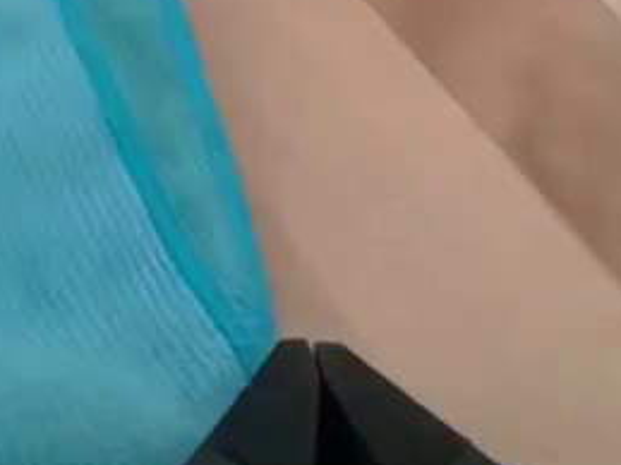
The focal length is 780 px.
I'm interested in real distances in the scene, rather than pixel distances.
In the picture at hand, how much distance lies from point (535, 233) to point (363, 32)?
0.06 meters

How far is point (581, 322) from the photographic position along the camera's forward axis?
13.7cm

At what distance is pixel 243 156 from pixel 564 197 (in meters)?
0.06

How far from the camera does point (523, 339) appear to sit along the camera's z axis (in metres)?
0.13

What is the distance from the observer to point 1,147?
13.1cm

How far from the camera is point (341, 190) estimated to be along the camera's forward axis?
0.475 ft

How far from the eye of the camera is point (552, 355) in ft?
0.44

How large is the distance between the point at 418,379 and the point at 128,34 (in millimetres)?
82

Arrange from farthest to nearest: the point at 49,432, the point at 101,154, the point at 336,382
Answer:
the point at 101,154, the point at 49,432, the point at 336,382

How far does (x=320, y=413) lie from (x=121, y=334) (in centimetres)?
4.8

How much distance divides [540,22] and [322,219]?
0.233ft

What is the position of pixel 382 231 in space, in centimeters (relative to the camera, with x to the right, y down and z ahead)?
(1.3, 0.0, 14.1)

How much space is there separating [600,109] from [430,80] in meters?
0.04

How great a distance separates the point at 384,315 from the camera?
0.437ft

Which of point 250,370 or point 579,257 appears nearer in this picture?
point 250,370

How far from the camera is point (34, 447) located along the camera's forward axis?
0.11 meters

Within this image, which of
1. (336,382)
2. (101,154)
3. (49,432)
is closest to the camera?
(336,382)

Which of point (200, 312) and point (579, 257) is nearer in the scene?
point (200, 312)

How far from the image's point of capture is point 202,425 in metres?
0.11

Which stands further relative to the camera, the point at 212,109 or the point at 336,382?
the point at 212,109

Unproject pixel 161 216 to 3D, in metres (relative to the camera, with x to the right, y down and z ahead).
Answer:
(-0.025, -0.003, 0.128)

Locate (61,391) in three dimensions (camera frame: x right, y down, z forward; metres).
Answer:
(-0.038, 0.024, 0.114)

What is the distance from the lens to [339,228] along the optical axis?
14.0 cm
